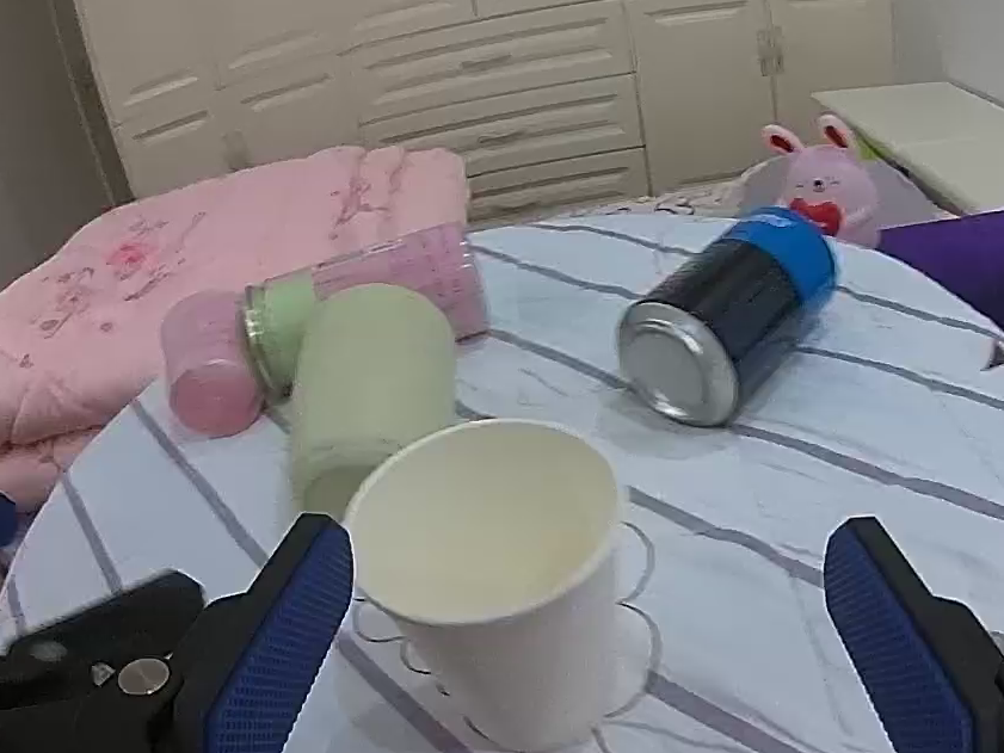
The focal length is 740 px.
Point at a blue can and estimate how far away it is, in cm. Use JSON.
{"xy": [720, 322], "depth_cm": 30.2}
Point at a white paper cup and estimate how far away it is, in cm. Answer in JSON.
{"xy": [481, 532], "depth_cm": 21.3}
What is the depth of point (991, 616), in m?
0.208
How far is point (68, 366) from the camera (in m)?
0.814
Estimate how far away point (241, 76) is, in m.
1.841
